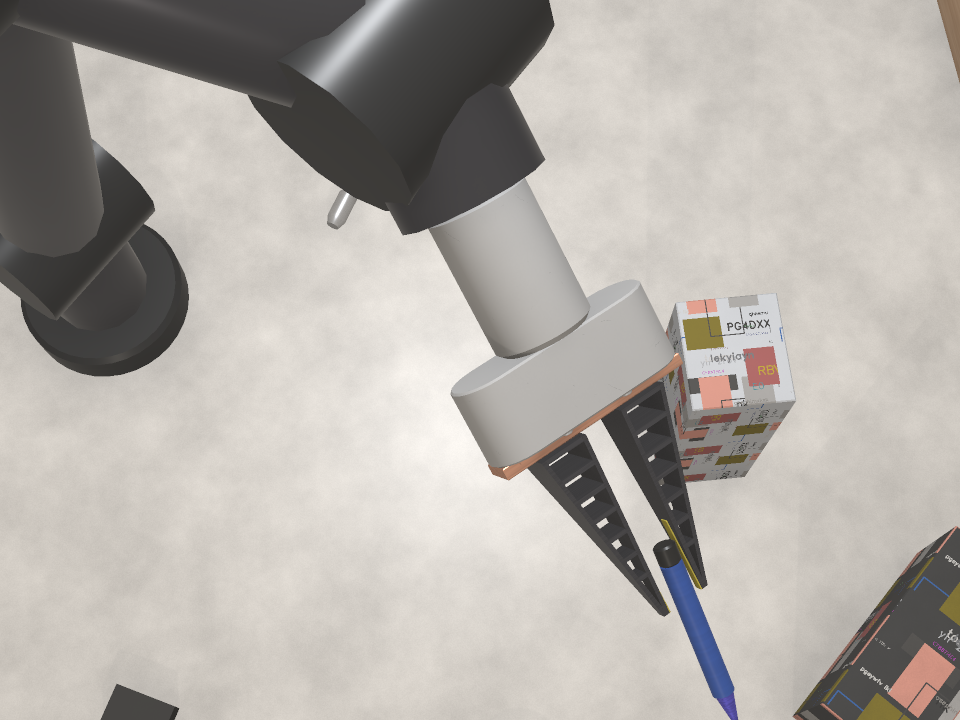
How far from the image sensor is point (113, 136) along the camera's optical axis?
114.6cm

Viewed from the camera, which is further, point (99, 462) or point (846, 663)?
point (99, 462)

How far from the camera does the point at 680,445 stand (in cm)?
94.2

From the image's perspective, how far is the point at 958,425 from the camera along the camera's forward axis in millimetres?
1059

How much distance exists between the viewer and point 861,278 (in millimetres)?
1099

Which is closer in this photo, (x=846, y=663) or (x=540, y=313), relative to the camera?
(x=540, y=313)

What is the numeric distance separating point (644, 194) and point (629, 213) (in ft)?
0.068

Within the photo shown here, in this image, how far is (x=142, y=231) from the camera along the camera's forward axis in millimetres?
1079

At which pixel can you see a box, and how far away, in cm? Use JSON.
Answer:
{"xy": [727, 383], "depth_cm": 87.2}

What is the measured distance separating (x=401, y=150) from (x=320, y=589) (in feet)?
1.748

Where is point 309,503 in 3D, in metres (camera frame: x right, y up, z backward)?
(-0.127, -0.107, -1.044)

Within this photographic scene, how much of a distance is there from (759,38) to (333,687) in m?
0.628

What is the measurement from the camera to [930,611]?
920 millimetres

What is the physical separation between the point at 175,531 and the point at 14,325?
213 millimetres

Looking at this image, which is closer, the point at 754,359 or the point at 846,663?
the point at 754,359

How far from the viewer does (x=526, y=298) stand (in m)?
0.607

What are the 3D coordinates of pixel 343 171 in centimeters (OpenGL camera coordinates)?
(-5.9, 8.2, -61.0)

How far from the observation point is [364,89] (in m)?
0.549

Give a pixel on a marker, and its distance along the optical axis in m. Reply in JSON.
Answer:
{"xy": [696, 625], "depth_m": 0.668}
